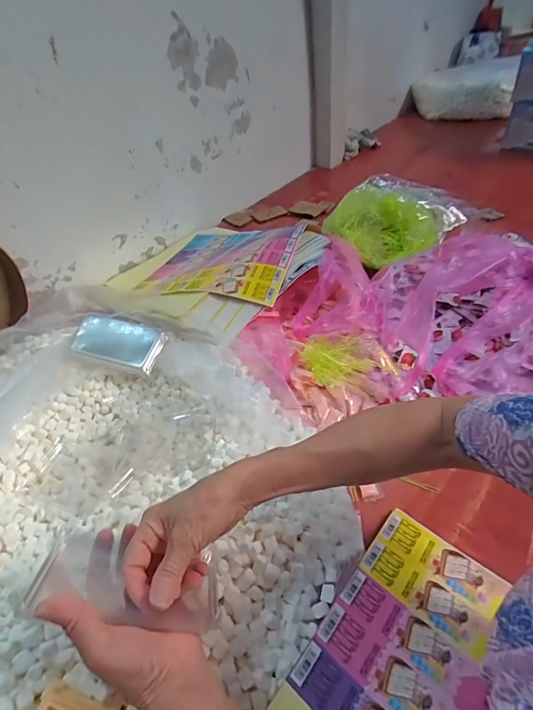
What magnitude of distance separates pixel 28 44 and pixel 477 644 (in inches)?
39.67

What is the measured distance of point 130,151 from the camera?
0.819 meters

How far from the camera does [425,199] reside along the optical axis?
689 mm

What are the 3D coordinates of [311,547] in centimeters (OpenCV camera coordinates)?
(4.9, 21.0, 41.7)

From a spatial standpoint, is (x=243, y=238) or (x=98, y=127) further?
(x=243, y=238)

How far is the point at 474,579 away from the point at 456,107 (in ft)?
5.952

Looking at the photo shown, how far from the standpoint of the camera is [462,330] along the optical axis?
63.8cm

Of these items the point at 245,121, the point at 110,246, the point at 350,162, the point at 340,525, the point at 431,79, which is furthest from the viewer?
the point at 431,79

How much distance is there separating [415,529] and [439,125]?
5.771 feet

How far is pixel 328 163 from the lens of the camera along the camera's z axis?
5.066 feet

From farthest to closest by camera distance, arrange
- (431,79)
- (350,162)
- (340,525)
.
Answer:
(431,79) > (350,162) > (340,525)

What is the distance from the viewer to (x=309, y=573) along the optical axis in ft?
1.285

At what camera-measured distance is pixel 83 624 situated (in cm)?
24.9

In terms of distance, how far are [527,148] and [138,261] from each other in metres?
1.331

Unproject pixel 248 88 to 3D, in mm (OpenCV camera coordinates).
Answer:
(-48, -703, 1011)

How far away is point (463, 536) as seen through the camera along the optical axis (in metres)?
0.429

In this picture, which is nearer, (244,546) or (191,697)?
(191,697)

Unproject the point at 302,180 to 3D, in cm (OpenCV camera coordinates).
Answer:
(11.9, -58.2, 127.8)

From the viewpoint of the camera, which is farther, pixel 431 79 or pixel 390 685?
pixel 431 79

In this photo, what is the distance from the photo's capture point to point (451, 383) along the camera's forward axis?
21.66 inches

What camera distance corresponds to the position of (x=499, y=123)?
1.677 metres

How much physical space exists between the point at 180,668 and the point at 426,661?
23.2 centimetres

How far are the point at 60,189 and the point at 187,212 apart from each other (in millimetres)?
321
